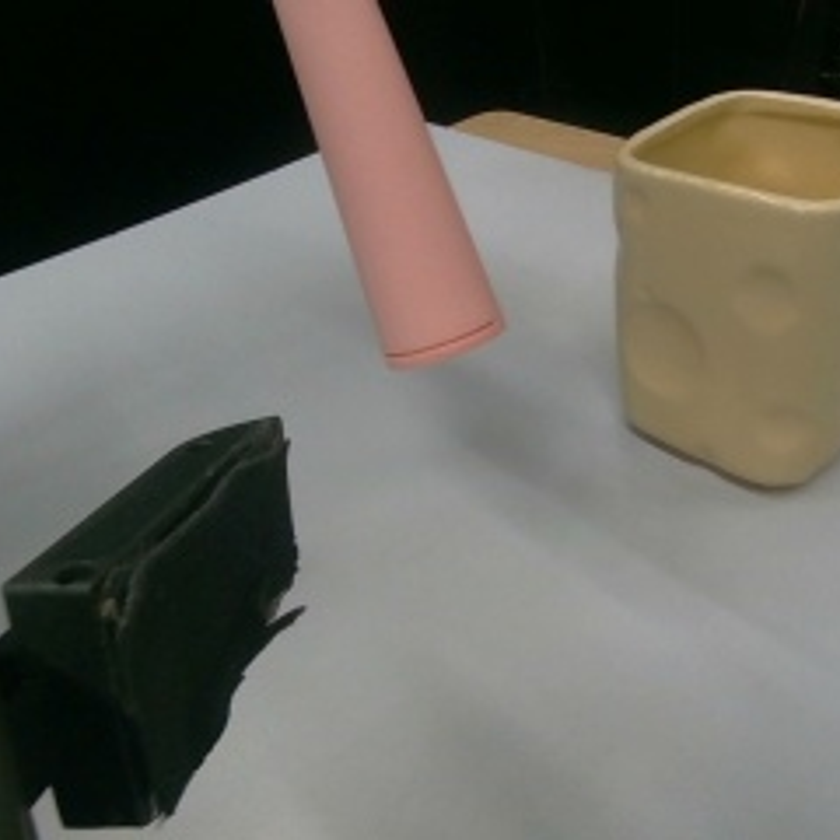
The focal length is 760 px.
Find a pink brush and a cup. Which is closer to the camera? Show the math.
Pink brush: at (432, 306), depth ≈ 17.0 cm
Cup: at (782, 337), depth ≈ 22.3 cm
Compare the depths: 17.0 < 22.3
Closer: pink brush
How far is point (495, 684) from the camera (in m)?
0.224
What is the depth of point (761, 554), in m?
0.252
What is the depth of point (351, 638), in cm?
24.1
